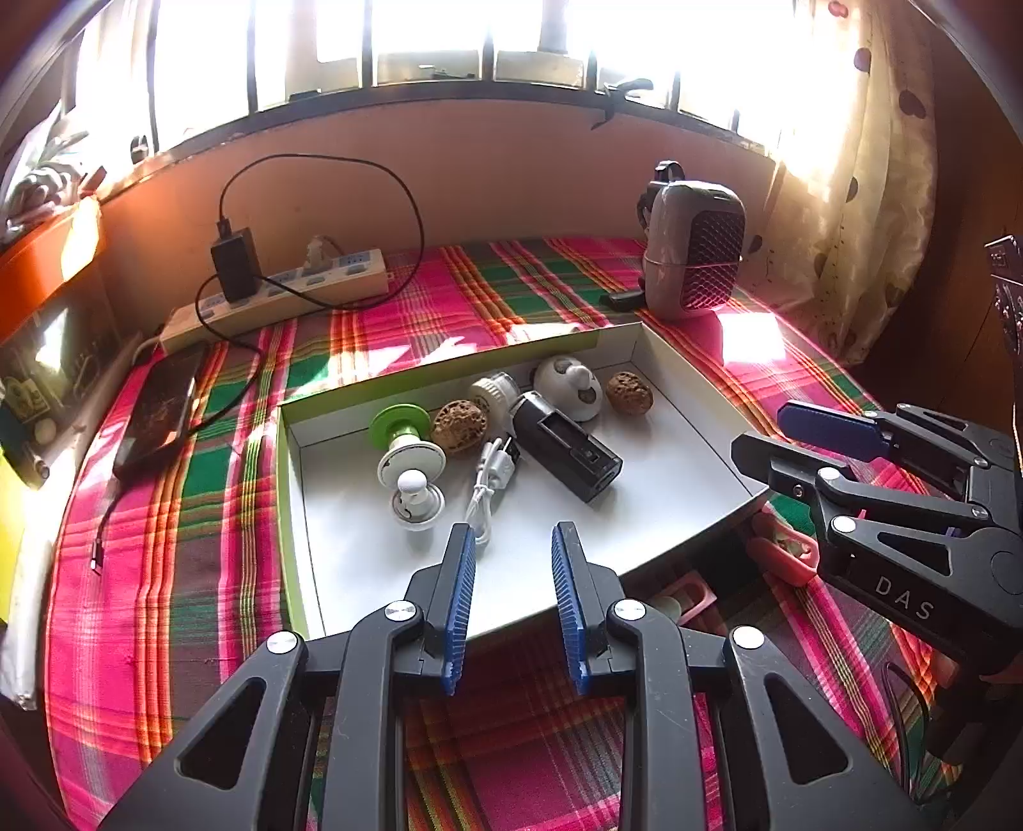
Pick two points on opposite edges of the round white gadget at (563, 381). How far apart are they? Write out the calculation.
Real size ≈ 4.6 cm
Opposite edges: (540, 363), (600, 409)
Apparent size = √((600 − 540)² + (409 − 363)²) = 76 px
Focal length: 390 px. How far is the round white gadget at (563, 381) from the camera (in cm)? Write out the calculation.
Distance = focal length × real size ÷ apparent size = 390 × 4.6 ÷ 76 = 23.6 cm
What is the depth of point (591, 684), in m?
0.065
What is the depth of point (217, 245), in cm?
26.4
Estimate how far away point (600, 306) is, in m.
0.355
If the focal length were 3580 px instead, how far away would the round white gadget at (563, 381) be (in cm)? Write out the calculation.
Distance = focal length × real size ÷ apparent size = 3580 × 4.6 ÷ 76 = 216.7 cm
